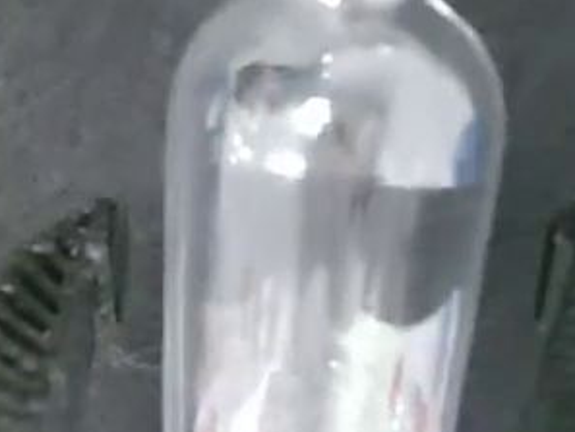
- pixel 151,281 depth (from camera): 0.147 metres
- pixel 55,152/pixel 477,376 farther from lens: pixel 477,376
- pixel 558,76 depth from viewpoint: 0.137 metres
- depth of pixel 26,161: 0.132 metres
